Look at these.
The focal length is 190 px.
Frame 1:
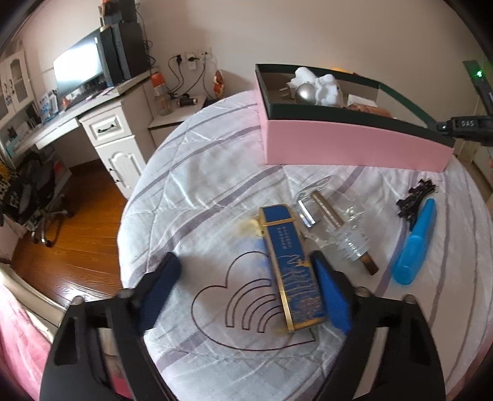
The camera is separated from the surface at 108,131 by 73.4 cm.
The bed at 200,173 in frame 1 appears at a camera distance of 16.6 cm.
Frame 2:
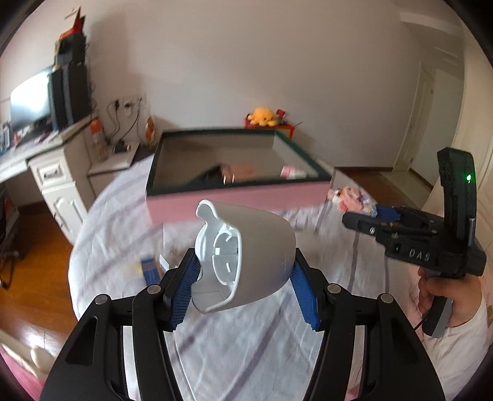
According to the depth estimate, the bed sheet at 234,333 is 14.5 cm from the camera.
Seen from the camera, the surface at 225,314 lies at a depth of 16.1 cm.
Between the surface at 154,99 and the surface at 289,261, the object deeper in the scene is the surface at 154,99.
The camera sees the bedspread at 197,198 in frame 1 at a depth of 14.8 cm.
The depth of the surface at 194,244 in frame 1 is 12.1 cm.
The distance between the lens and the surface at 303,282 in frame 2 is 8.5 cm.
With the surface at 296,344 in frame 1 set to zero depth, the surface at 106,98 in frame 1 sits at 52.4 cm.
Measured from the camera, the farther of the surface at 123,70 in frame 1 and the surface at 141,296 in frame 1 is the surface at 123,70 in frame 1.
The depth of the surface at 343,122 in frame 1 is 13.8 cm.
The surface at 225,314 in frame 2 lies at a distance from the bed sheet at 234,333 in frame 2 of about 2.2 cm.
